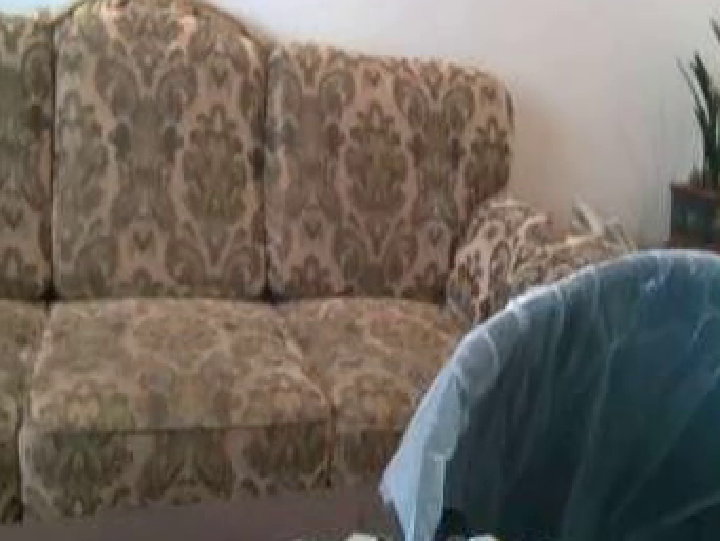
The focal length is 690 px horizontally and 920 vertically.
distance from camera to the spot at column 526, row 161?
Looks like 2479 mm.
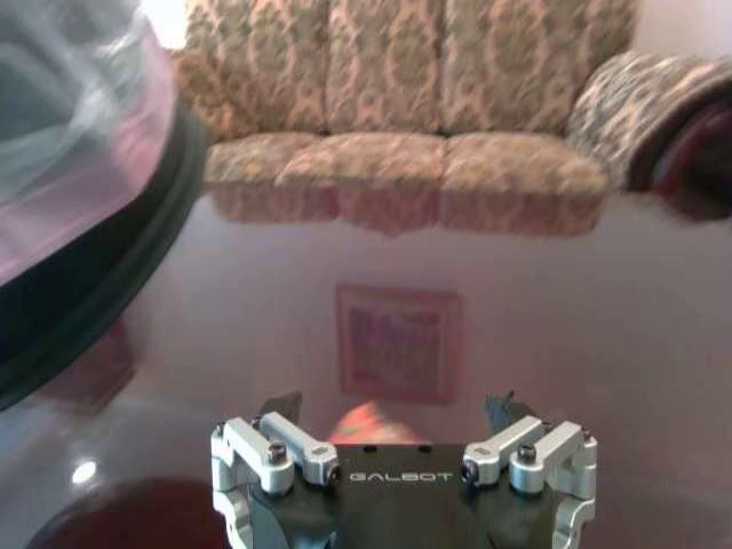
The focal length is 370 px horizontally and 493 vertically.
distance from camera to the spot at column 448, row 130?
Looks like 1652 mm.
